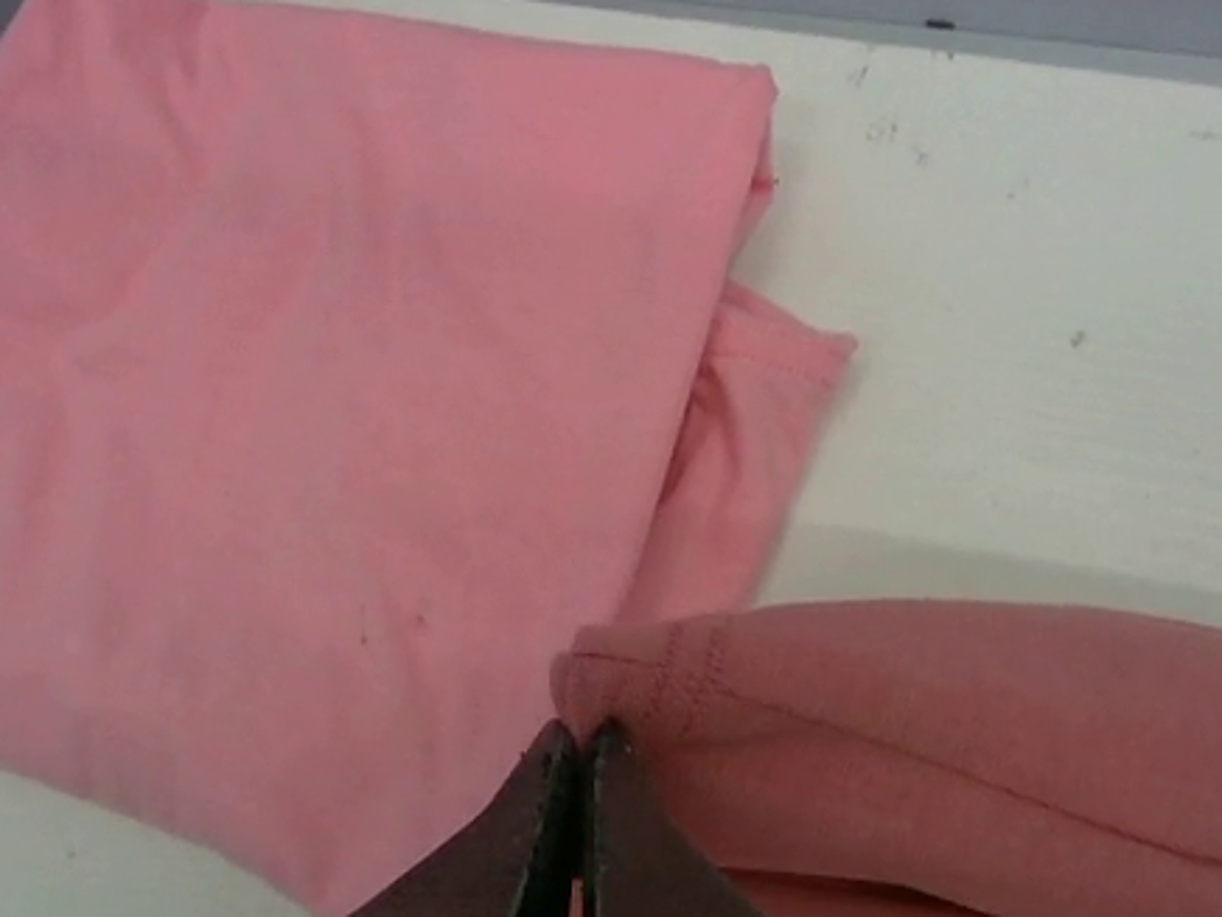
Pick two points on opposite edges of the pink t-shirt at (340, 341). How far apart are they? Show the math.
True size ≈ 21.0 cm
Edge pixels: (134, 813), (475, 35)
Size in pixels = √((475 − 134)² + (813 − 35)²) = 849 px
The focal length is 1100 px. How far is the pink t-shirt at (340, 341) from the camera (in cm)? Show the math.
Distance = focal length × true size / size in pixels = 1100 × 21.0 / 849 = 27.2 cm
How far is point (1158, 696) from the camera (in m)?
0.20
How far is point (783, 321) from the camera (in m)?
0.26
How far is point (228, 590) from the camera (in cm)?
25.1
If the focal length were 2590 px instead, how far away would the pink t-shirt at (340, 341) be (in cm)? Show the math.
Distance = focal length × true size / size in pixels = 2590 × 21.0 / 849 = 64.1 cm
